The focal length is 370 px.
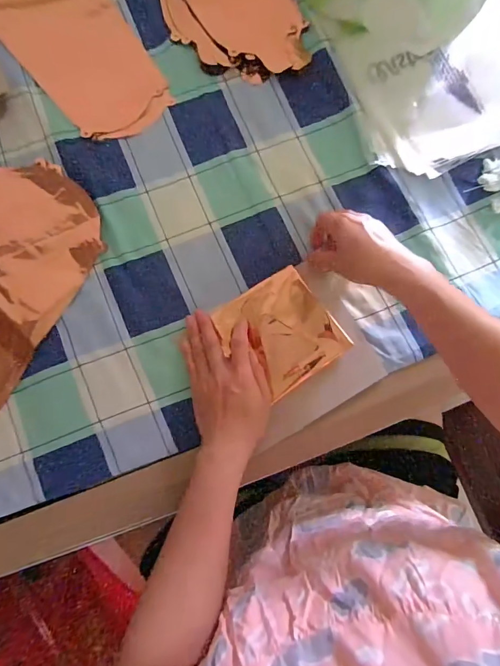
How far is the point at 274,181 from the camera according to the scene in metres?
0.47

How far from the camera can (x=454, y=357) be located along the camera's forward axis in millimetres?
341

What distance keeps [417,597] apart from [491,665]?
0.06 metres

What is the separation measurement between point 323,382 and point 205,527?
0.19 meters

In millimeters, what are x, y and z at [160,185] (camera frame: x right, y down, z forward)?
(-107, -183, 470)

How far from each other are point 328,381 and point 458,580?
0.680ft

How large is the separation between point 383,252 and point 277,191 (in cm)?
18.3

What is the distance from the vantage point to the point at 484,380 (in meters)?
0.33

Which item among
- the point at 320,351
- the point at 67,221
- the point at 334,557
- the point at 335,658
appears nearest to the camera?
the point at 335,658

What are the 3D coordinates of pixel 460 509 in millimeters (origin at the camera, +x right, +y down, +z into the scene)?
(288, 239, 488)

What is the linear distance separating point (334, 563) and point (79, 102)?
0.60 metres

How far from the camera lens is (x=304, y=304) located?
16.78 inches

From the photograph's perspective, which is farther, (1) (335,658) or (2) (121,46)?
(2) (121,46)

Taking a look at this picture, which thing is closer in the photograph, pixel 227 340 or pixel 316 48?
pixel 227 340

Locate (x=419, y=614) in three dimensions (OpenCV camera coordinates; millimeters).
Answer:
(116, 190, 245)

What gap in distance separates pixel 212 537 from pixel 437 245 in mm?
407

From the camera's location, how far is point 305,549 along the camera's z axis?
15.19 inches

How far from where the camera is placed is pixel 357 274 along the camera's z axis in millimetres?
366

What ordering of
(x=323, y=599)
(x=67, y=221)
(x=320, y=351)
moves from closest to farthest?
(x=323, y=599) < (x=320, y=351) < (x=67, y=221)

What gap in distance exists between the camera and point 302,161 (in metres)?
0.47

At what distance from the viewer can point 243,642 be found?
284 millimetres

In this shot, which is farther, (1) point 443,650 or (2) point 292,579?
(2) point 292,579

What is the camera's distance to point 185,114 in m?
0.48
